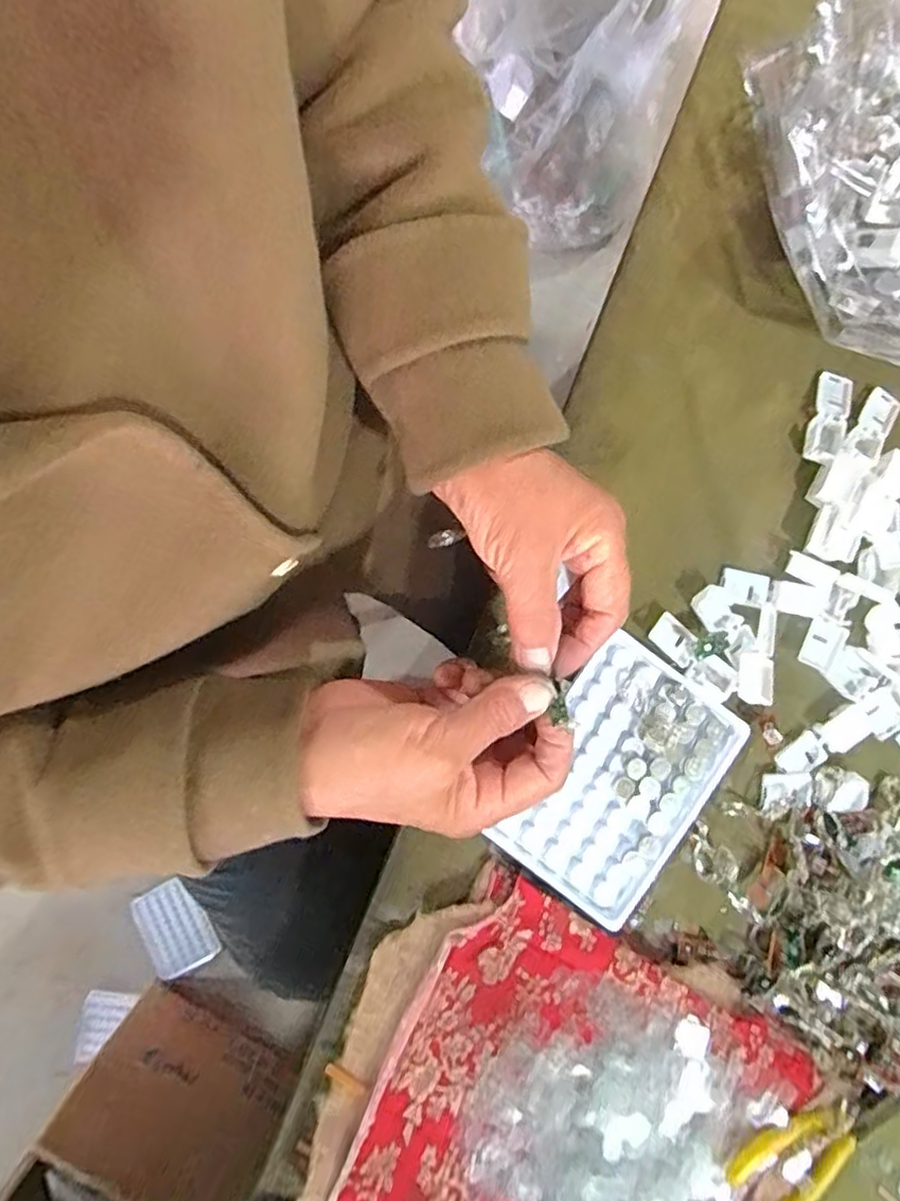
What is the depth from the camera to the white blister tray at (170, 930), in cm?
99.5
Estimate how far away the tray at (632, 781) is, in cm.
35.0
